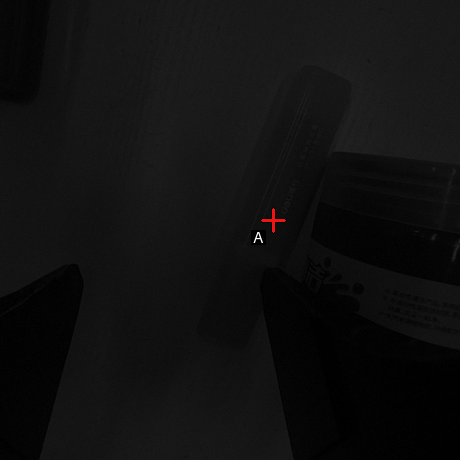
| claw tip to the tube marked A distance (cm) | 5.1 |
